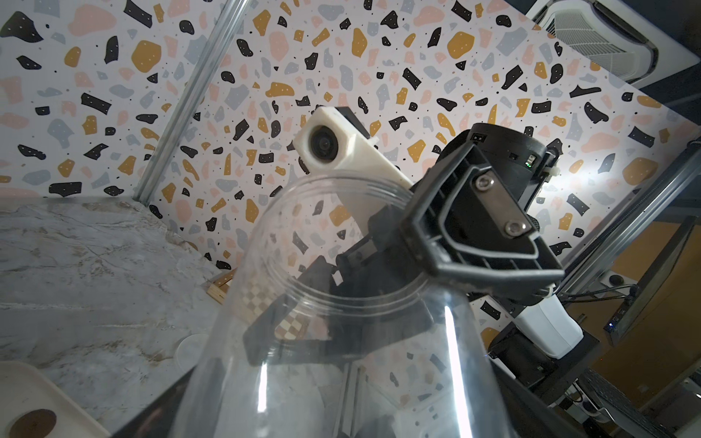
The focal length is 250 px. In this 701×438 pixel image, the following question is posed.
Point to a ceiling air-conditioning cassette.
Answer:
[602, 37]

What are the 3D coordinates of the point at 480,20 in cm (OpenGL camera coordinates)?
(31.4, 45.7, -57.6)

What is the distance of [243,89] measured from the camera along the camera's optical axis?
25.17 inches

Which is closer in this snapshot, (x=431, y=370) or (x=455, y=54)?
(x=431, y=370)

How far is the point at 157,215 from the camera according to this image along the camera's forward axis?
717 mm

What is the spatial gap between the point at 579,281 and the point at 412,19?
68.8cm

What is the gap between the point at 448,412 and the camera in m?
0.060

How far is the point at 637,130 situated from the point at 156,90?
1102 millimetres

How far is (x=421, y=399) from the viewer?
6.2 centimetres

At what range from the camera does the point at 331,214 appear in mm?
96

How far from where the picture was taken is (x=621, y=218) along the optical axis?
21.49 inches

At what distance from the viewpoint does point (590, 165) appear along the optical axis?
57.4 cm

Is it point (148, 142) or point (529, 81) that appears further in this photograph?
point (148, 142)

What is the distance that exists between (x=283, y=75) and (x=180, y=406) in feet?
2.303

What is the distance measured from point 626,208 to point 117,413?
985mm

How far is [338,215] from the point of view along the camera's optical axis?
96mm

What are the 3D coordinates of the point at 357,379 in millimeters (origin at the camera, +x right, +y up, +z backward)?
(3, -37, -64)

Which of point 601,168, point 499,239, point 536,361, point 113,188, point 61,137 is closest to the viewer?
point 499,239
